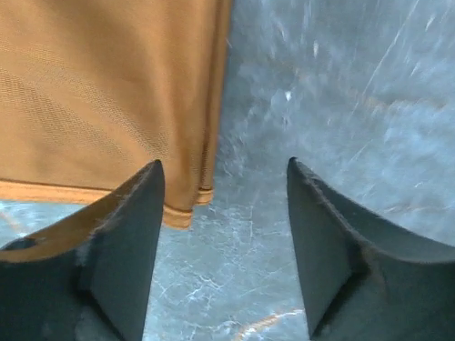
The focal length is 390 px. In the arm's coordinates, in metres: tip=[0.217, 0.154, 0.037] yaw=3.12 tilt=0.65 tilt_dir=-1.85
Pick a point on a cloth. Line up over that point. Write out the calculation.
Cloth: pixel (36, 15)
Where the gripper would land: (212, 144)
Error right in the image ~ -0.068 m
Error up in the image ~ 0.057 m
Image right, in the arm's axes = (cos(yaw), sin(yaw)) = (cos(3.12), sin(3.12)) = (-1.000, 0.022)
Image up, in the arm's axes = (-sin(yaw), cos(yaw)) = (-0.022, -1.000)
Move = error right * image right + error up * image up = -0.068 * (-1.000, 0.022) + 0.057 * (-0.022, -1.000) = (0.067, -0.058) m
Goal = tip + move = (0.217, 0.154) + (0.067, -0.058) = (0.284, 0.096) m
Distance to move = sqrt(0.067**2 + (-0.058)**2) = 0.089 m
Already lined up (within 0.02 m)? 0.089 >= 0.02, so no
